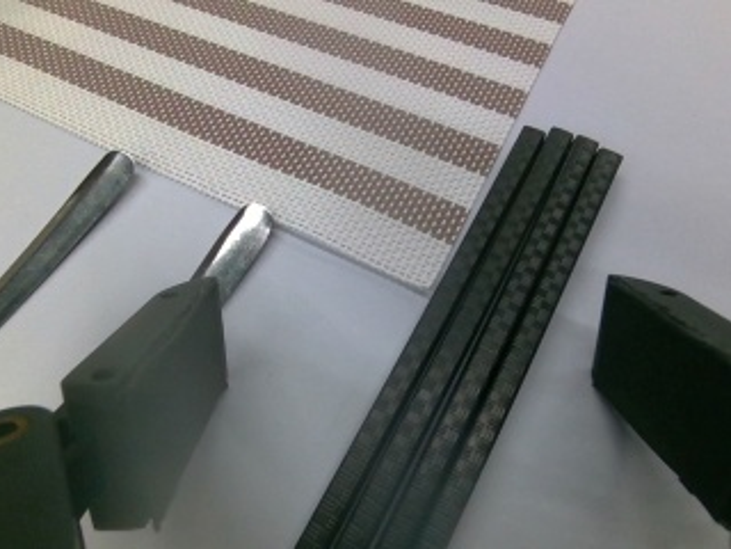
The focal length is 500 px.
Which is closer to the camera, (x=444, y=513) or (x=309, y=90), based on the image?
(x=444, y=513)

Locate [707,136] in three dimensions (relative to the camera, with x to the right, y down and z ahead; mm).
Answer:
(91, -37, 132)

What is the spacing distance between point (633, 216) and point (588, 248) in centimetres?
1.6

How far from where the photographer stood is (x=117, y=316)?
0.109 metres

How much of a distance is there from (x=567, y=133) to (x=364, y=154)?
5.2 cm

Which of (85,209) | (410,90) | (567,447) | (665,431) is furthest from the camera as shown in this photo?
(410,90)

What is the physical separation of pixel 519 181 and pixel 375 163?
36 millimetres

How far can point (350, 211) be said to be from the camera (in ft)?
0.398

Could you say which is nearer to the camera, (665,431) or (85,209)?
(665,431)

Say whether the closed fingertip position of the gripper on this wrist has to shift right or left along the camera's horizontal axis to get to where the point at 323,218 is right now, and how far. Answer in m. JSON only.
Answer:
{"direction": "left", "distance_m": 0.019}

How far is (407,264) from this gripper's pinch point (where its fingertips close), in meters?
0.009

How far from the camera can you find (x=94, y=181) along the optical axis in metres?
0.123

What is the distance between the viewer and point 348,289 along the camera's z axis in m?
0.111

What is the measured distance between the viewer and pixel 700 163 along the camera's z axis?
0.418ft

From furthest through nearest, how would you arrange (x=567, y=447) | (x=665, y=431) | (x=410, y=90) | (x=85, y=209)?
1. (x=410, y=90)
2. (x=85, y=209)
3. (x=567, y=447)
4. (x=665, y=431)

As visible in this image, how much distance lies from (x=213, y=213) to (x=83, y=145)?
0.046 m

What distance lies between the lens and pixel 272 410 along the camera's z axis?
9.9cm

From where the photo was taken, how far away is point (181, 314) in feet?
0.244

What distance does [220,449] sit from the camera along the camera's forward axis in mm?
95

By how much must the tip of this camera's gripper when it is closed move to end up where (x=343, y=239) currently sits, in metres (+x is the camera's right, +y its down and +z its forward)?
(-0.014, -0.015, 0.005)

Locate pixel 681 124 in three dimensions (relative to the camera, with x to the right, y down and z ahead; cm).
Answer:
(8.6, -4.1, 13.4)

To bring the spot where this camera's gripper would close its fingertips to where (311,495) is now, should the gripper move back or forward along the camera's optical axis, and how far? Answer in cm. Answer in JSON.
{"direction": "back", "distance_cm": 2.1}

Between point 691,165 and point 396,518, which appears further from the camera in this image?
point 691,165

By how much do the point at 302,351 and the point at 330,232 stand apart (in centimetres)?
3.0

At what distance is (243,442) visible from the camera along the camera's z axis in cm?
9.6

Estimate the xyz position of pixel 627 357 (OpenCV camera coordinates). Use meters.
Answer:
(0.042, 0.014, 0.080)

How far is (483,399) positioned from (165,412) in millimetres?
57
